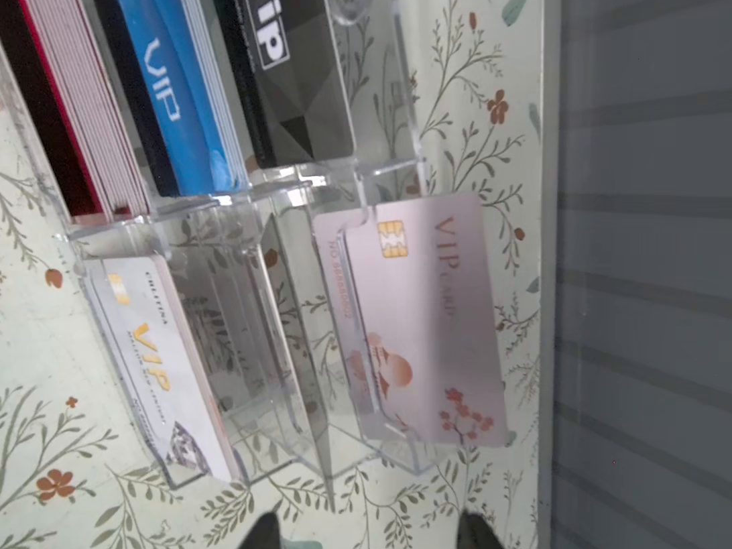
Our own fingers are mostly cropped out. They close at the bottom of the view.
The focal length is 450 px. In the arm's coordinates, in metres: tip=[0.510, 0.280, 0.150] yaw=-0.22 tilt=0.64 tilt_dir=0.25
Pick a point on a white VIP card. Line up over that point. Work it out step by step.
White VIP card: at (135, 293)
Going straight down, the gripper lands at: (228, 380)
Error right in the image ≈ -0.027 m
Error up in the image ≈ 0.034 m
Image right, in the arm's axes = (cos(yaw), sin(yaw)) = (cos(-0.22), sin(-0.22)) = (0.976, -0.218)
Image up, in the arm's axes = (-sin(yaw), cos(yaw)) = (0.218, 0.976)
Move = error right × image right + error up × image up = -0.027 × (0.976, -0.218) + 0.034 × (0.218, 0.976) = (-0.019, 0.039) m
Target = tip + move = (0.510, 0.280) + (-0.019, 0.039) = (0.491, 0.319) m
Distance to move = √((-0.019)² + 0.039²) = 0.043 m
Lined up to begin with (within 0.02 m)? 0.043 ≥ 0.02, so no
